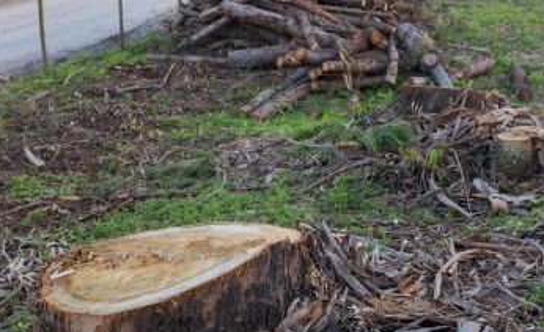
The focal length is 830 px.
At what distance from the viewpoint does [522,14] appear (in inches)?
830

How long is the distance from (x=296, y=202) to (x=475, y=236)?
2160mm

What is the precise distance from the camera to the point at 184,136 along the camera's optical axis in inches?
398

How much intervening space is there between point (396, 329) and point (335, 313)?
0.96ft

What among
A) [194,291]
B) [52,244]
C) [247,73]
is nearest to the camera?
[194,291]

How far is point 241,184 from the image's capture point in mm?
8018

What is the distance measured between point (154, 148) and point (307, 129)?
1.83 meters

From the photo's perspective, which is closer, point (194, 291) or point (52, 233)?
point (194, 291)

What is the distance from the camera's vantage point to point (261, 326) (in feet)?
12.1

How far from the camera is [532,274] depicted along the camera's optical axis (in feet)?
15.2

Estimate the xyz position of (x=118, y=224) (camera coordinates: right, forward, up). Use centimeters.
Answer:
(-130, 700, -49)

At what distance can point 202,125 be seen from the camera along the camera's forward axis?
10.7 metres

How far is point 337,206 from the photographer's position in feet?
23.6

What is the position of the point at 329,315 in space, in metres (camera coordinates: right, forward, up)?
(0.26, 3.77, -0.68)

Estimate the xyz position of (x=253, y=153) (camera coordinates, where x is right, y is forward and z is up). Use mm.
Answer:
(-201, 9084, 138)

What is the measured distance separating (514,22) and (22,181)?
14413 mm

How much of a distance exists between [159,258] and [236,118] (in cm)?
741

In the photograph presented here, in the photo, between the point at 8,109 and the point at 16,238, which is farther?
the point at 8,109

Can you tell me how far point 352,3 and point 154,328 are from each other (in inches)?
512

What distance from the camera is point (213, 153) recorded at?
920 cm

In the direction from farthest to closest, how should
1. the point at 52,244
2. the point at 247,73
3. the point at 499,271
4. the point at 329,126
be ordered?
the point at 247,73, the point at 329,126, the point at 52,244, the point at 499,271

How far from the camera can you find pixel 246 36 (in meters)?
15.4

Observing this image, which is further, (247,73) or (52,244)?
(247,73)
